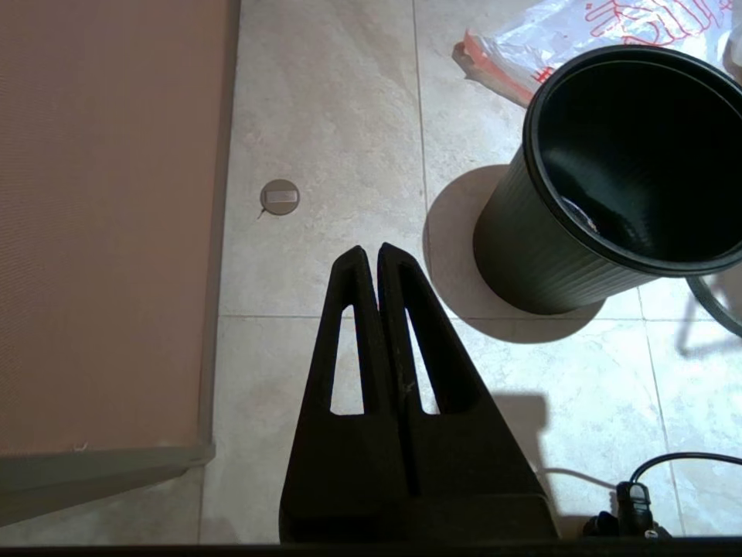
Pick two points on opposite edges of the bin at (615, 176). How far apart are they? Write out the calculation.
Real size ≈ 23.9 cm
Edge pixels: (558, 69), (670, 277)
Apparent size = √((670 − 558)² + (277 − 69)²) = 236 px
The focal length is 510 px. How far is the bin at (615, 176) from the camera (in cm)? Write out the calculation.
Distance = focal length × real size / apparent size = 510 × 23.9 / 236 = 51.6 cm
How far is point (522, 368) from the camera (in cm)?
70.9
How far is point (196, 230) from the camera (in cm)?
61.3
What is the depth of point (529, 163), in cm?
48.0
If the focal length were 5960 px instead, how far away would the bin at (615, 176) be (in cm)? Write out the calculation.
Distance = focal length × real size / apparent size = 5960 × 23.9 / 236 = 603.6 cm
